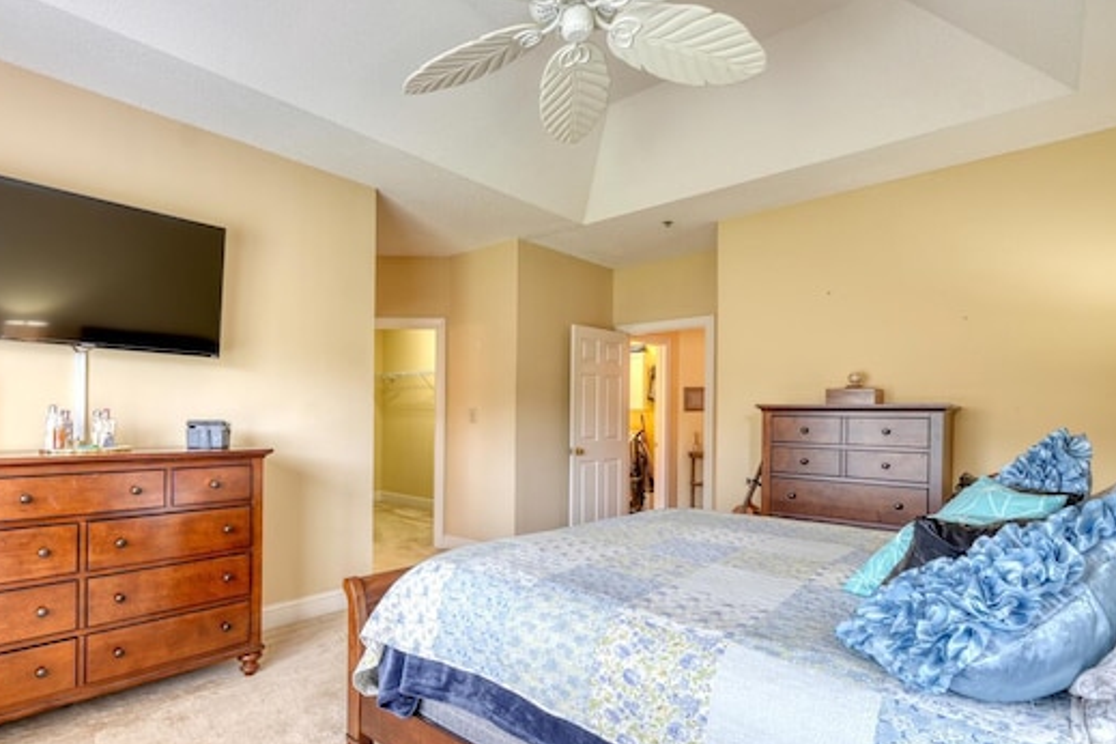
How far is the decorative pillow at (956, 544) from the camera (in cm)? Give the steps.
Edge pixels: (896, 564), (1021, 520)
Actual size: about 28.7 cm
Size in pixels = sqrt((1021 - 896)^2 + (564 - 520)^2) = 133 px
Focal length: about 600 px
Depth = focal length * actual size / size in pixels = 600 * 28.7 / 133 = 129.5 cm
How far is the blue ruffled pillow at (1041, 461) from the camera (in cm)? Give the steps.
Edge pixels: (997, 474), (1092, 474)
Actual size: about 28.8 cm
Size in pixels = 1092 - 997 = 95 px
Depth = focal length * actual size / size in pixels = 600 * 28.8 / 95 = 181.9 cm
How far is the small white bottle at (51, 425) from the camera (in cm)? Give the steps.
Edge pixels: (53, 404), (51, 452)
Actual size: about 19.4 cm
Size in pixels = sqrt((53 - 51)^2 + (452 - 404)^2) = 48 px
Depth = focal length * actual size / size in pixels = 600 * 19.4 / 48 = 242.5 cm
